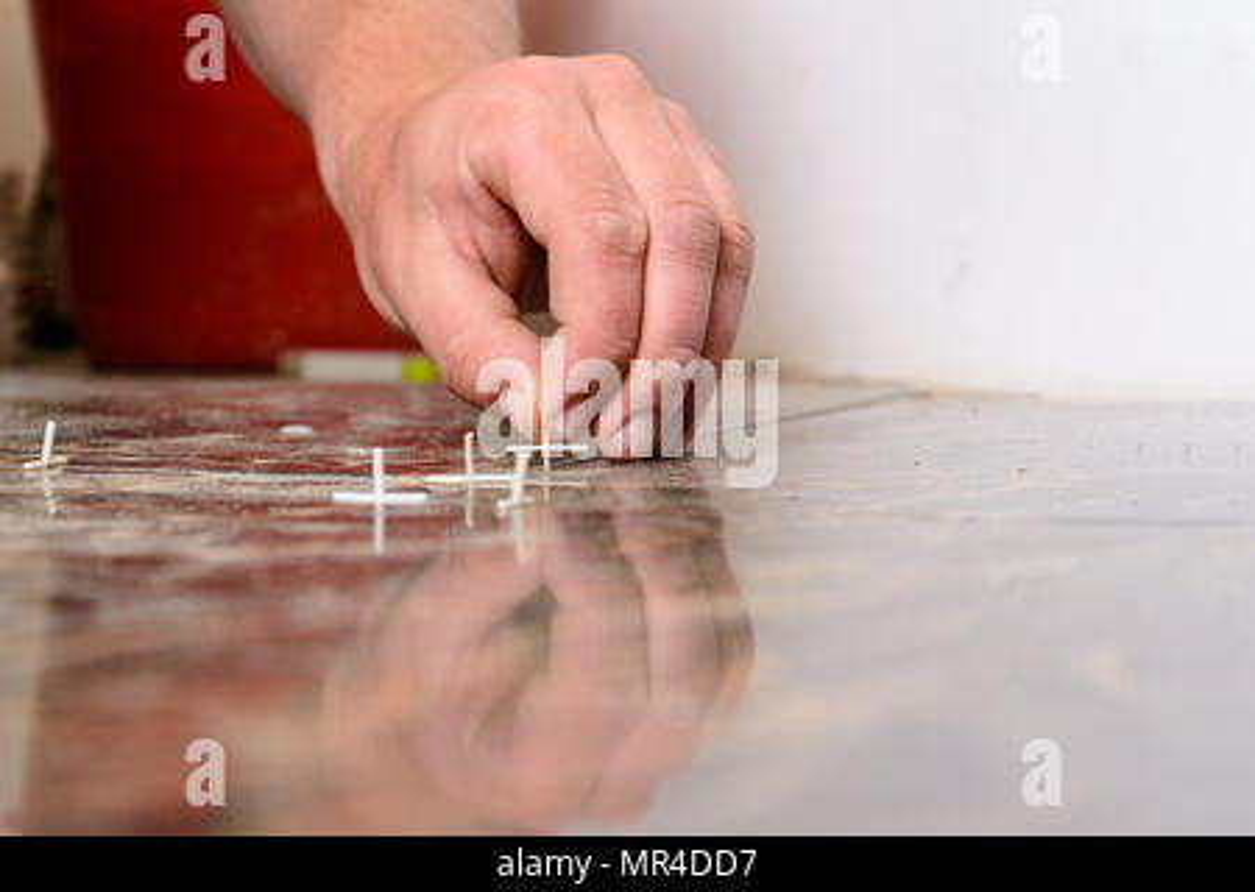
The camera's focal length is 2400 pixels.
Relative to the camera, the white plastic tile spacer near (380, 489) sits at a depth of 57.4 cm.
The physical length of the white plastic tile spacer near (380, 489) comes to roughly 2.2 cm.
